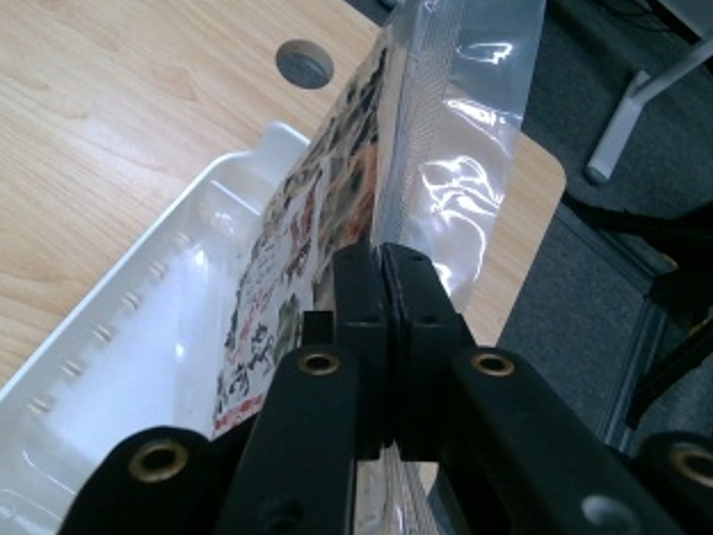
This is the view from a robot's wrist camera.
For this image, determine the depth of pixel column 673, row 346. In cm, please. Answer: 122.2 cm
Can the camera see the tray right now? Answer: Yes
